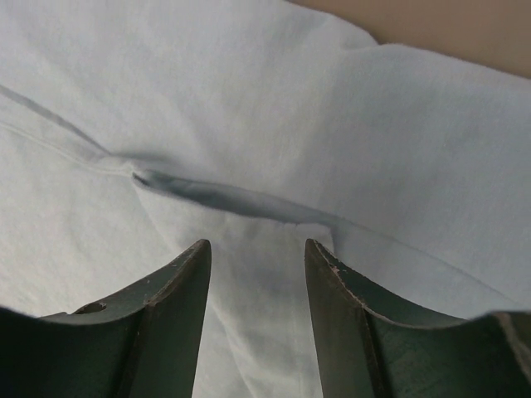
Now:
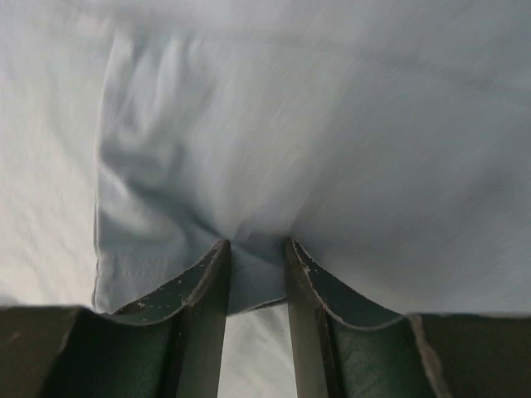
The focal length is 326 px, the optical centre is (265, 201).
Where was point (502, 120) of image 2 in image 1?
[393, 252]
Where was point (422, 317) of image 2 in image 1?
on the gripper
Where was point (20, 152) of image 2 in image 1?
[33, 247]
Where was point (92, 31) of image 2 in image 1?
[109, 166]
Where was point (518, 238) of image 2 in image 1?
hidden
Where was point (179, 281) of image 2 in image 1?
on the gripper
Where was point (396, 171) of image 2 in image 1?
hidden
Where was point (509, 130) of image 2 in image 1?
[397, 259]
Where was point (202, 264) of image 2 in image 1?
on the gripper
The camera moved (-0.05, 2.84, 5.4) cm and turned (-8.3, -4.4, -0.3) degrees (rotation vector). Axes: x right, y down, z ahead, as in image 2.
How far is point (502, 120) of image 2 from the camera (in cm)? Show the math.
Match in image 1: (393, 252)
Lens distortion: small
Without the rotation = (393, 252) rotated by (8.3, 4.4, 0.3) degrees = (421, 206)
Disparity in y = 206 − 120 = 86 px
Pixels from centre = 206 − 201 = 5 px
Depth = (focal length × move down − pixels from centre × move ahead) ÷ disparity = (326 × 2.84 − 5 × 5.4) ÷ 86 = (925.84 − 27) ÷ 86 = 898.84 ÷ 86 = 10.5 cm
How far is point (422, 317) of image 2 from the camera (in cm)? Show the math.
Match in image 1: it moves with the camera, so can't triangulate
Depth by eye ≈ 3.4 cm
